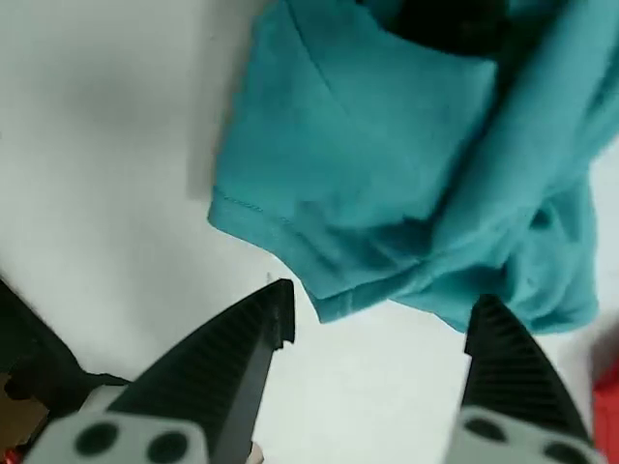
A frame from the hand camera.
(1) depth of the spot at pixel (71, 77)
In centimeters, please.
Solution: 18.2
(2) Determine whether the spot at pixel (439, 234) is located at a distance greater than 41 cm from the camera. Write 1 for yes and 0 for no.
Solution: 0
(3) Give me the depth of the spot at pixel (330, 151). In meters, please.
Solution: 0.184
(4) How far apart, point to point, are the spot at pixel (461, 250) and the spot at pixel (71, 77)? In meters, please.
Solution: 0.180
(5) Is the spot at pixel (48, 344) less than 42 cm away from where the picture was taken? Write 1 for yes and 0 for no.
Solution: 1
